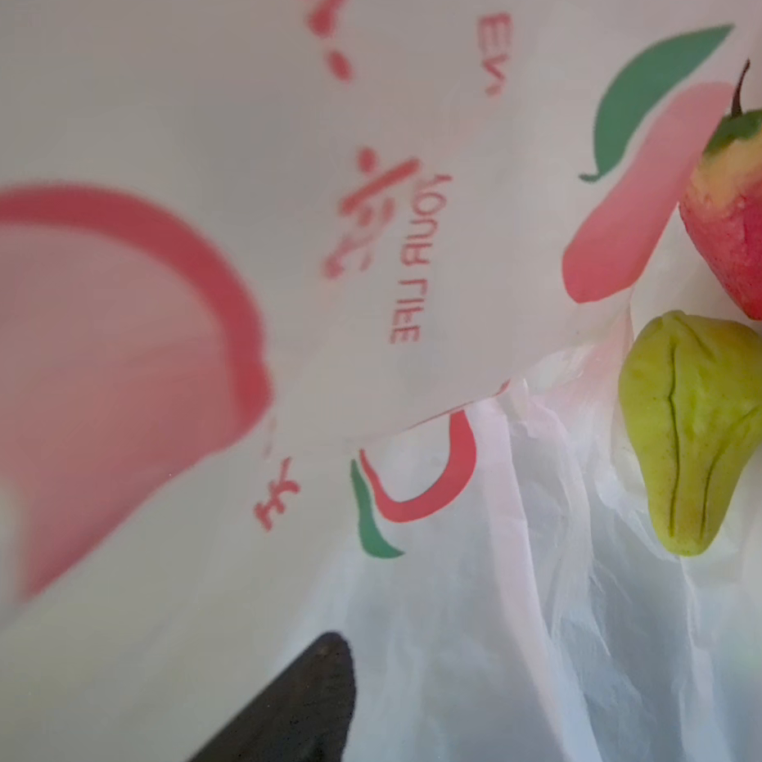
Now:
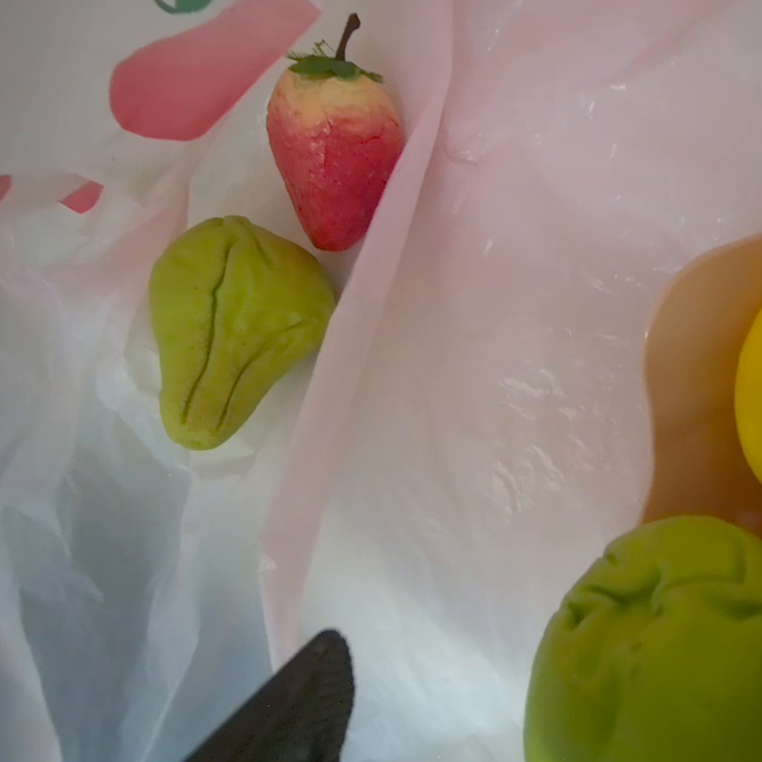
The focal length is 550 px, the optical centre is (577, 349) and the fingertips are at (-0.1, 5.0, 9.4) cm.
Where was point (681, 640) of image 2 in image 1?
out of view
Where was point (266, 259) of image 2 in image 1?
[707, 352]
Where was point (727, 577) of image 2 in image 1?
out of view
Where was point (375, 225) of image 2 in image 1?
out of view
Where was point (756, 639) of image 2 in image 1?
out of view
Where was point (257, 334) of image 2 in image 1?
[715, 432]
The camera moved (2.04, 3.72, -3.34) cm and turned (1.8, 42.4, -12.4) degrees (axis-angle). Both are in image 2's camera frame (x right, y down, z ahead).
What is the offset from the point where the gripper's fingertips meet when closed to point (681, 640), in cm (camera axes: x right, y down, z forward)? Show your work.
Same point in image 1: out of view, so can't triangulate
Depth ≈ 10.1 cm
Right of the camera ≈ 1.9 cm
Down from the camera ≈ 5.0 cm
From the fingertips = (right, down, depth) − fingertips = (1.9, 5.0, 10.1) − (-0.1, 5.0, 9.4) = (2.0, 0.0, 0.7) cm
Between the fingers? maybe
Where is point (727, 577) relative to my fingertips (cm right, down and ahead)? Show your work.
Same point in image 1: out of view, so can't triangulate
Depth ≈ 11.1 cm
Right of the camera ≈ 3.0 cm
Down from the camera ≈ 4.3 cm
From the fingertips = (right, down, depth) − fingertips = (3.0, 4.3, 11.1) − (-0.1, 5.0, 9.4) = (3.1, -0.7, 1.7) cm
Between the fingers? no
